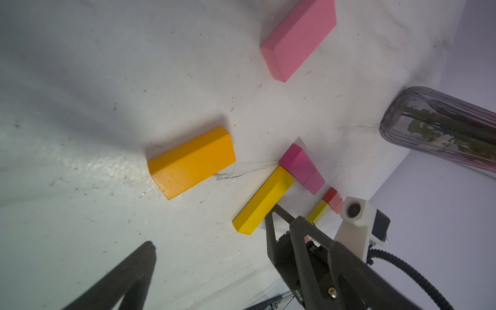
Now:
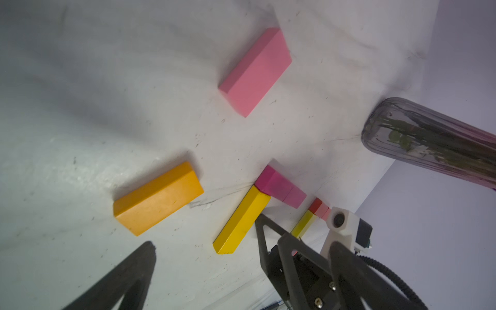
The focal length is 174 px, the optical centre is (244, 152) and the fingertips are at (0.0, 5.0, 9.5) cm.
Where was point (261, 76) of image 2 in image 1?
[305, 37]
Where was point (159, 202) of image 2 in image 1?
[191, 166]
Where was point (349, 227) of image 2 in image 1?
[365, 217]
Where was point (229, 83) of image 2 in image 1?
[274, 41]
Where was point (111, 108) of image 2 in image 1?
[156, 52]
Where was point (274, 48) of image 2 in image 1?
[321, 7]
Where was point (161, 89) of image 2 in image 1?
[206, 38]
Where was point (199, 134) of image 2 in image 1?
[235, 97]
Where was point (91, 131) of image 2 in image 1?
[134, 76]
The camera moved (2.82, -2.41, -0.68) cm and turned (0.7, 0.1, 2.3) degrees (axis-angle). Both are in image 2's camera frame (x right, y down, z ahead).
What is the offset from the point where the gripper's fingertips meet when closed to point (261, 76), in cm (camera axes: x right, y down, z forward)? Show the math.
Same point in image 1: (305, 37)
Lens distortion: small
Without the rotation = (305, 37) rotated by (-0.7, -0.1, -2.3) degrees = (300, 38)
Disparity in x = 300 − 261 = 39 px
Pixels from centre = 300 − 244 = 56 px
Depth = (focal length × move right − pixels from centre × move ahead) / disparity = (174 × 2.82 − 56 × (-0.68)) / 39 = (490.68 − (-38.08)) / 39 = 528.76 / 39 = 13.6 cm
Right of the camera ≈ 1.3 cm
Down from the camera ≈ -5.6 cm
Offset = (right, down, depth) − fingertips = (1.3, -5.6, 13.6) − (0.0, 5.0, 9.5) = (1.3, -10.6, 4.1) cm
Between the fingers? no
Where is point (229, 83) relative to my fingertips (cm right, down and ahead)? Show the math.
Same point in image 1: (274, 41)
Lens distortion: small
Without the rotation = (274, 41) rotated by (-0.7, -0.1, -2.3) degrees = (269, 43)
Disparity in x = 269 − 229 = 40 px
Pixels from centre = 269 − 244 = 25 px
Depth = (focal length × move right − pixels from centre × move ahead) / disparity = (174 × 2.82 − 25 × (-0.68)) / 40 = (490.68 − (-17)) / 40 = 507.68 / 40 = 12.7 cm
Right of the camera ≈ -1.1 cm
Down from the camera ≈ -4.7 cm
Offset = (right, down, depth) − fingertips = (-1.1, -4.7, 12.7) − (0.0, 5.0, 9.5) = (-1.1, -9.7, 3.2) cm
Between the fingers? no
